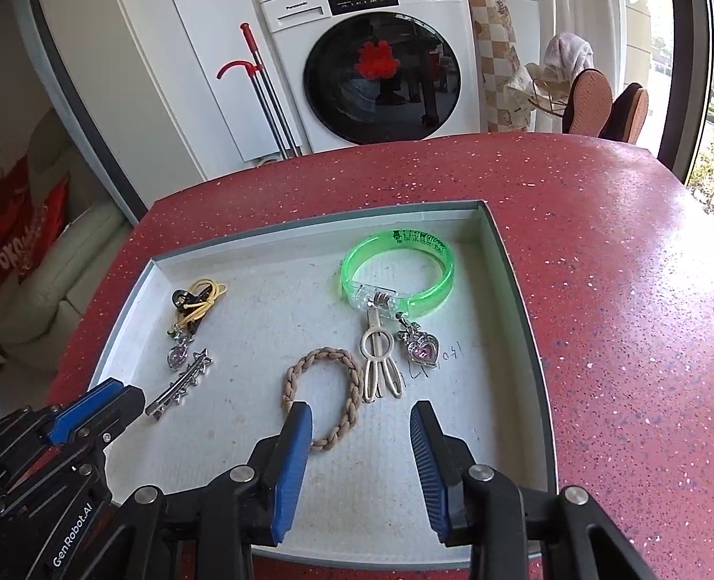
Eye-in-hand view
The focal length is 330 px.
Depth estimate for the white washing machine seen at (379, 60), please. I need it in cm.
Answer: Roughly 84.1 cm.
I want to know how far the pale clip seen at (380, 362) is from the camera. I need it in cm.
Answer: Roughly 17.9 cm.
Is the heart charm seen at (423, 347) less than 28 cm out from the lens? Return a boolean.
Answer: True
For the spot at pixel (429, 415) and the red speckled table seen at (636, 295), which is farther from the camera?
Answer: It would be the red speckled table seen at (636, 295).
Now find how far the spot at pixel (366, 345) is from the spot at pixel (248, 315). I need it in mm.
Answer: My estimate is 95 mm.
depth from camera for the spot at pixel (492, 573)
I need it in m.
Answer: Close to 0.040 m.
